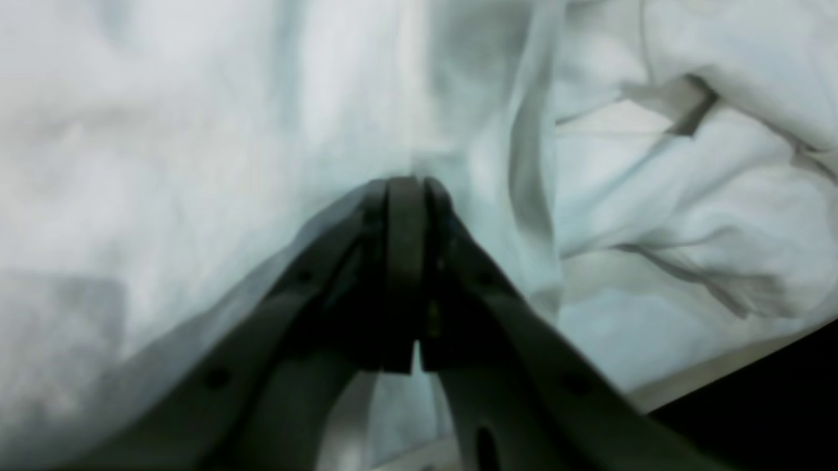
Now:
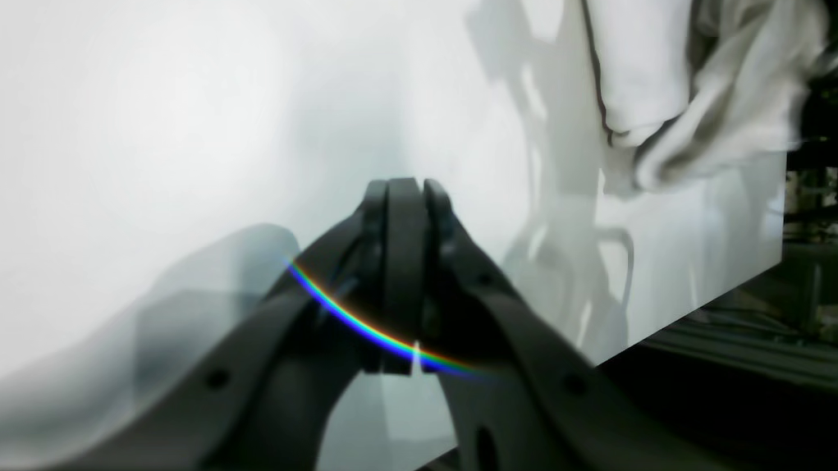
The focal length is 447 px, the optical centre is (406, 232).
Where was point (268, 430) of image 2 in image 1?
on the gripper
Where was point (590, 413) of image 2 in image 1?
on the gripper
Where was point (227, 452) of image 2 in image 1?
on the gripper
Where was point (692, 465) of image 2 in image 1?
on the gripper
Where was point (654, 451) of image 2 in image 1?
on the gripper
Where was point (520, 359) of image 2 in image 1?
on the gripper
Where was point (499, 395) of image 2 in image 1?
on the gripper
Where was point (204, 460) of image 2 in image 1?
on the gripper
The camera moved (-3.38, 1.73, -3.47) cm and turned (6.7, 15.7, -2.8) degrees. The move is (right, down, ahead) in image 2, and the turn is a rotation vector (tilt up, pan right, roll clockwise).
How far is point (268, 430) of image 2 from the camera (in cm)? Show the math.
Match in image 1: it moves with the camera, so can't triangulate
Depth by eye ≈ 6.5 cm
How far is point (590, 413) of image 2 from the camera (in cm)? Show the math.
Match in image 1: it moves with the camera, so can't triangulate
Depth by eye ≈ 5.8 cm
